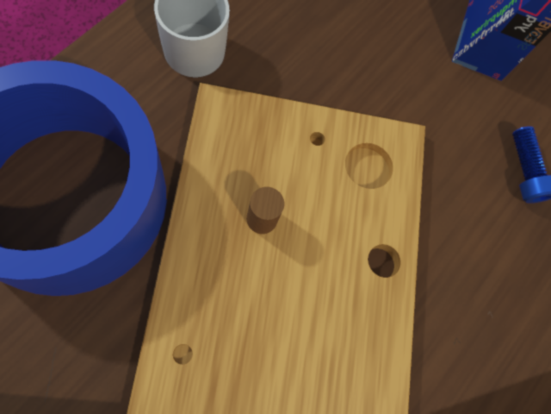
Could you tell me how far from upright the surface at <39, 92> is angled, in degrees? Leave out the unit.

0

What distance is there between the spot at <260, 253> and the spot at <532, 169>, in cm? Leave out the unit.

15.9

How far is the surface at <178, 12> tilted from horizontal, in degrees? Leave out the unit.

87

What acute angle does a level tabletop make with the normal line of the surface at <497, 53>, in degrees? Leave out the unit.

0

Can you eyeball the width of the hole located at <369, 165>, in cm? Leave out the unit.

2.7

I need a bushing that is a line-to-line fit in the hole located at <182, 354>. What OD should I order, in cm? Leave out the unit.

0.9

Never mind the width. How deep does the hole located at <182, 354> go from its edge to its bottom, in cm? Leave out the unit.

0.5

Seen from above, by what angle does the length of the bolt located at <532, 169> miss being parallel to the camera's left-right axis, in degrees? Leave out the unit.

83

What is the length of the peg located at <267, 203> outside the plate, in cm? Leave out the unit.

2.6

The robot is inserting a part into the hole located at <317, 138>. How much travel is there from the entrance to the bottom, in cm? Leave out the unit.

0.8

